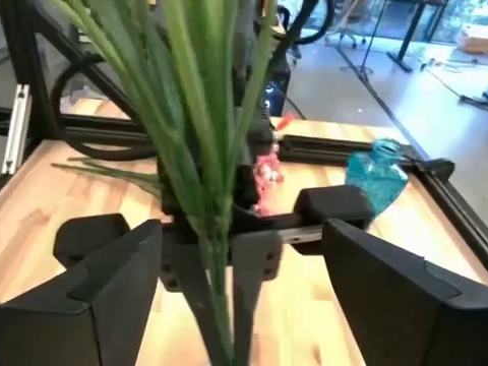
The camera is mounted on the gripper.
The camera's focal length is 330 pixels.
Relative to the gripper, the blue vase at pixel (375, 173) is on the right.
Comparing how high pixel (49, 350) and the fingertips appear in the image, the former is lower.
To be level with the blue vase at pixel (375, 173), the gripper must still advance 35.3 centimetres.
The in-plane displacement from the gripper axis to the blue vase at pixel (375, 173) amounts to 21.6 centimetres right and 10.3 centimetres down.
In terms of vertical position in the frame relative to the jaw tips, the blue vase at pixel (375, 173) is further up.
